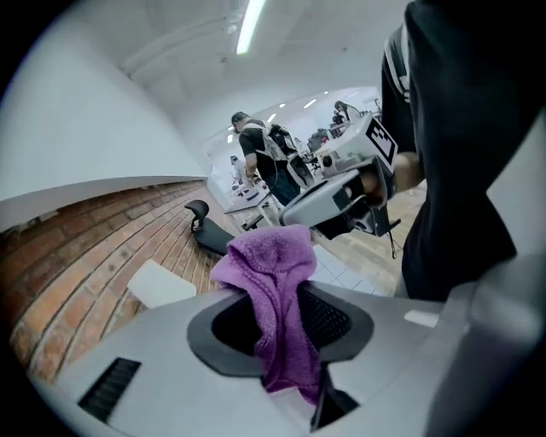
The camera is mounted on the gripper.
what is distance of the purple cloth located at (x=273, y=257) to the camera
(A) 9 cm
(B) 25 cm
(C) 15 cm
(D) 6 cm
A
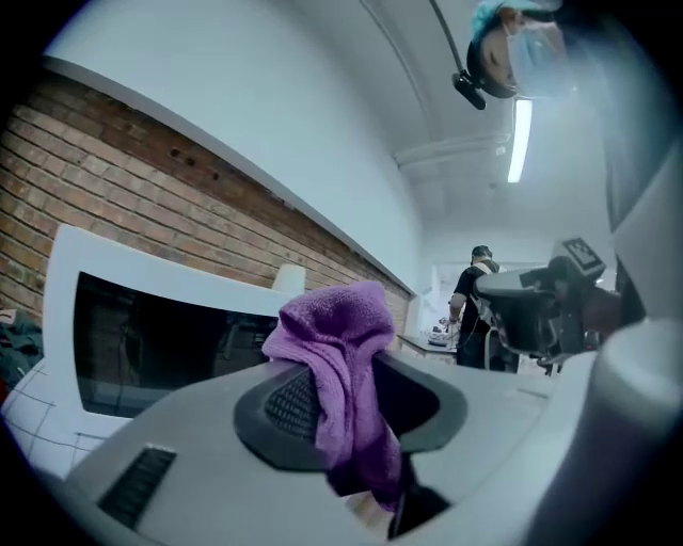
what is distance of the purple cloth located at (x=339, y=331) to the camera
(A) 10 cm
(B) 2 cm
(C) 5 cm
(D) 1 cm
A
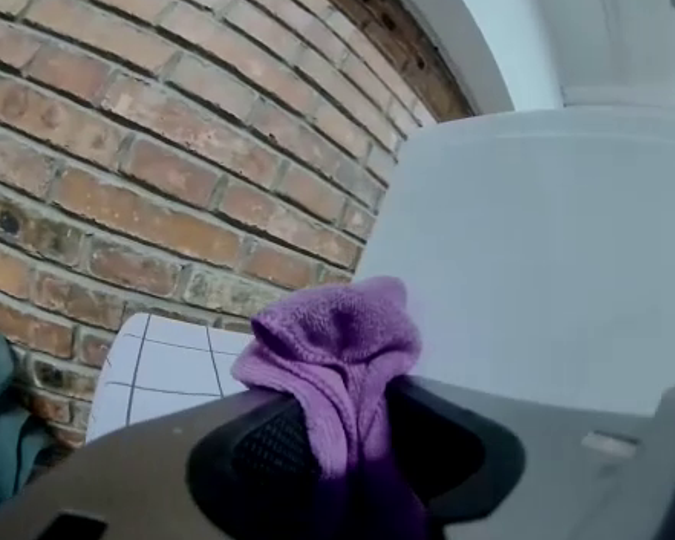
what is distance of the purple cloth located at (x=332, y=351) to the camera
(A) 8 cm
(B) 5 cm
A
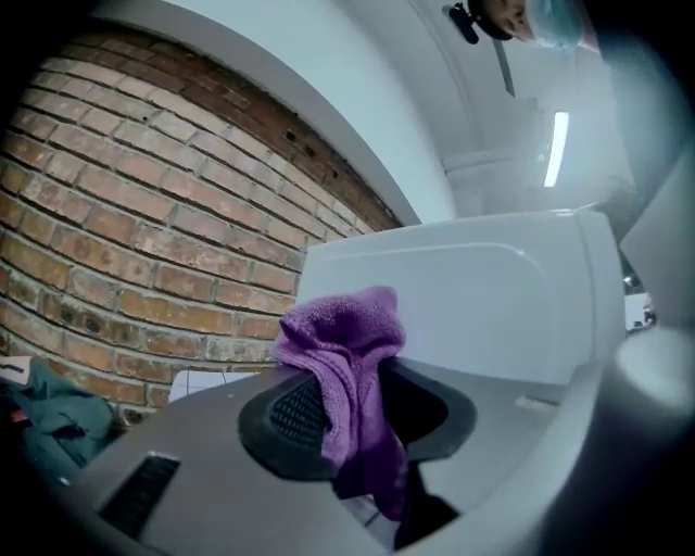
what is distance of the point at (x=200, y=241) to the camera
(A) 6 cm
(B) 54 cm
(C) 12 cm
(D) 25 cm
D
